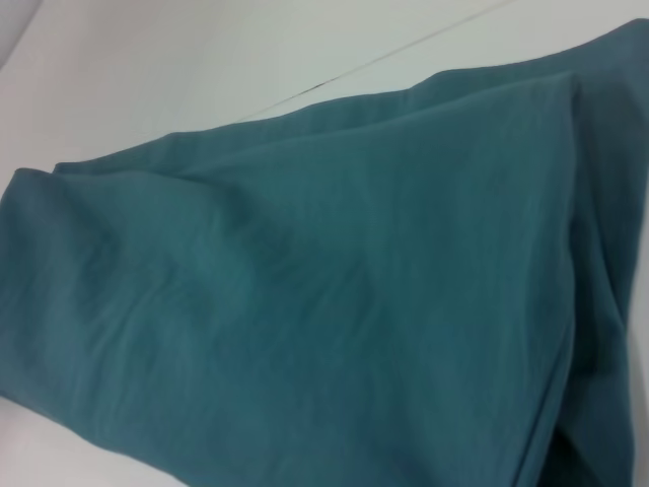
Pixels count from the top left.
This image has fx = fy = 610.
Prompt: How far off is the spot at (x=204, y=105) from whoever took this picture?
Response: 51.2 centimeters

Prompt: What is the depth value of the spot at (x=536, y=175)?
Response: 26.0 centimeters

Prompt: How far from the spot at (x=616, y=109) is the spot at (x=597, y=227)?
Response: 6.0 centimeters

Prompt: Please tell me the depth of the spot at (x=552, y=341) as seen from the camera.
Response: 22.0 centimeters

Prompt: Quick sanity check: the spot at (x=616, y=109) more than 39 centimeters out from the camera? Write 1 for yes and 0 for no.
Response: 0

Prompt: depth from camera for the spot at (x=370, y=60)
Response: 40.4 centimeters

